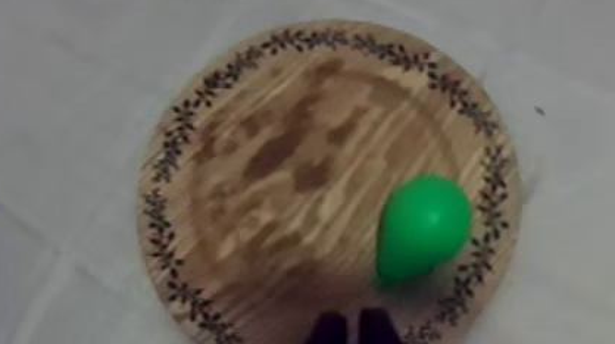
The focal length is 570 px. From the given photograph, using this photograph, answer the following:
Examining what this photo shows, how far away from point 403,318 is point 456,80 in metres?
0.199

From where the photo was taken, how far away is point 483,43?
0.481m

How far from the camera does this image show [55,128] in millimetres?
502

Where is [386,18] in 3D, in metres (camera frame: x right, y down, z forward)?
(0.069, -0.139, 0.500)

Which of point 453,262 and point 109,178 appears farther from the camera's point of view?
point 109,178

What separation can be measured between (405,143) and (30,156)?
34.3cm

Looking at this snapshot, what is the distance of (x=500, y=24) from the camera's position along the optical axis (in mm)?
487

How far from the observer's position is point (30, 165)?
0.492m

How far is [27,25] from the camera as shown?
1.815 feet

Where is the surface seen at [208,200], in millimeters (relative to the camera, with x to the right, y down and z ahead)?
(-80, 23, 457)

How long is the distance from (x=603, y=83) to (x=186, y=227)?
38.0 cm

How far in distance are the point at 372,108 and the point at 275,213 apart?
118 millimetres

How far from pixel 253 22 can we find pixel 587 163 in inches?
12.57

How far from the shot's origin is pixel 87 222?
466 mm

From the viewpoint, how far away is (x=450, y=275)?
1.328ft

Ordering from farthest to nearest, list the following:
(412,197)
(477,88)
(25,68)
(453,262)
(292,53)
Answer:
(25,68) → (292,53) → (477,88) → (453,262) → (412,197)

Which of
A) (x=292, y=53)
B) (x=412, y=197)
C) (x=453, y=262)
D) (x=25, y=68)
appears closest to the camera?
(x=412, y=197)

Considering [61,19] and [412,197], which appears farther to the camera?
[61,19]

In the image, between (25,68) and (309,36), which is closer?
(309,36)

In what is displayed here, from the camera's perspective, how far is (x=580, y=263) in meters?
0.405

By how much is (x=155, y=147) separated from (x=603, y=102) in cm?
38.9

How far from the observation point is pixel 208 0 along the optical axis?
0.530m

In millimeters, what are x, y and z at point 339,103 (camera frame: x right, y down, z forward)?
(26, -57, 473)
